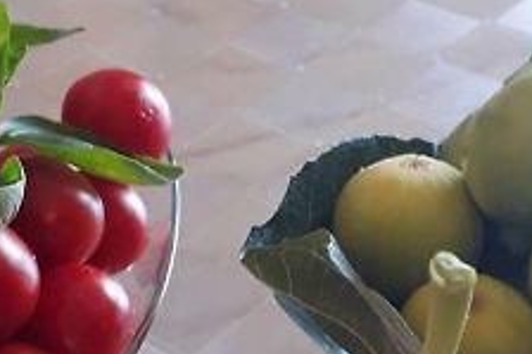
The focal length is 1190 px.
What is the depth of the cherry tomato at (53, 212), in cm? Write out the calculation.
Edges: (51, 160), (51, 267)
Real span ≈ 4.4 cm
Span in the image = 267 - 160 = 107 px
Distance = focal length · real span / span in the image = 1190 · 4.4 / 107 = 48.9 cm
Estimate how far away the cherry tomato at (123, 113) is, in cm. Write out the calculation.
Edges: (67, 89), (171, 138)
Real span ≈ 5.3 cm
Span in the image = √((171 - 67)² + (138 - 89)²) = 115 px
Distance = focal length · real span / span in the image = 1190 · 5.3 / 115 = 54.8 cm
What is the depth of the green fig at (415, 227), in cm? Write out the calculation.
Edges: (343, 253), (465, 185)
Real span ≈ 5.4 cm
Span in the image = √((465 - 343)² + (253 - 185)²) = 140 px
Distance = focal length · real span / span in the image = 1190 · 5.4 / 140 = 45.9 cm
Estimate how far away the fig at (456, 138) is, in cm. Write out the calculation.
Edges: (471, 113), (460, 169)
Real span ≈ 2.4 cm
Span in the image = √((471 - 460)² + (169 - 113)²) = 57 px
Distance = focal length · real span / span in the image = 1190 · 2.4 / 57 = 50.1 cm
